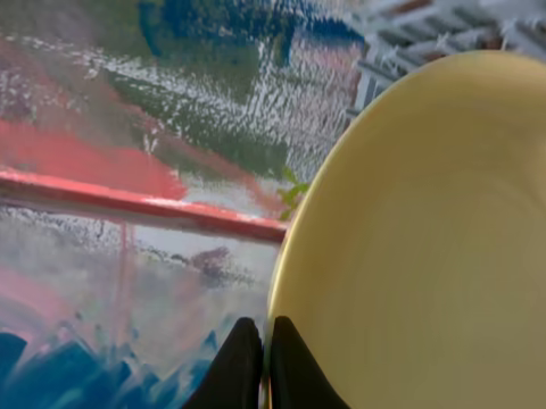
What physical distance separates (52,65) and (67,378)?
36.5cm

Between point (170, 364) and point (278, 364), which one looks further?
point (170, 364)

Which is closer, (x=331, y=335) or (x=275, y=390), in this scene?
(x=275, y=390)

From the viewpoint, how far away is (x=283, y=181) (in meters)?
0.528

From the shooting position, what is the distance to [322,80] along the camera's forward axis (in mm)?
519

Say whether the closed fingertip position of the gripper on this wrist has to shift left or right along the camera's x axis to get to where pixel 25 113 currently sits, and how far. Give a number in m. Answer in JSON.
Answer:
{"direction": "left", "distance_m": 0.248}

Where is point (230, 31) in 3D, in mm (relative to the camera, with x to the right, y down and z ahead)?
(-52, -211, 447)

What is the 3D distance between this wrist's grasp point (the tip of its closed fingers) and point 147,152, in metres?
0.378

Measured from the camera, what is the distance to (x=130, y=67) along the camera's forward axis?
0.403 metres

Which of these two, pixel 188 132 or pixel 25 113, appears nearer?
pixel 25 113

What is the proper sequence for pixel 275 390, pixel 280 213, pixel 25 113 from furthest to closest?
1. pixel 280 213
2. pixel 25 113
3. pixel 275 390

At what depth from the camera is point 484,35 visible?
1.176ft

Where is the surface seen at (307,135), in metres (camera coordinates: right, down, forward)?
(0.049, -0.098, 0.529)

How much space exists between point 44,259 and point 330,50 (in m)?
0.448

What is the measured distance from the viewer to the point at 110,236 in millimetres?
431

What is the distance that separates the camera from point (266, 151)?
506mm

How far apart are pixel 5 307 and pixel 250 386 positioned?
1.456 ft

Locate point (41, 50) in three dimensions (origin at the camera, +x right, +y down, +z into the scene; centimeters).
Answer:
(-23.3, -15.5, 35.9)

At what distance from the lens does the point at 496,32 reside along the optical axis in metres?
0.350

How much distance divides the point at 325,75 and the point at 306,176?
0.473 feet

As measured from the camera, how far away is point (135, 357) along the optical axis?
47.7 centimetres

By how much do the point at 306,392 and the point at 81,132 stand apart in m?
0.410

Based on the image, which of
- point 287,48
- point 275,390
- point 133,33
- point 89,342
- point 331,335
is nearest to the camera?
point 275,390

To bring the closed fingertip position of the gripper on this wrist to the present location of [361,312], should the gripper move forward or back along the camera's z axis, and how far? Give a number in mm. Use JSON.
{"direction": "forward", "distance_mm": 28}

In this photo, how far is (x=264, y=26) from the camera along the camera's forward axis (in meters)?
0.466

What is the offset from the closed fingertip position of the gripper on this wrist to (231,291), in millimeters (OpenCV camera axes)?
(-55, 90, 432)

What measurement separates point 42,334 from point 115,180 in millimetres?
199
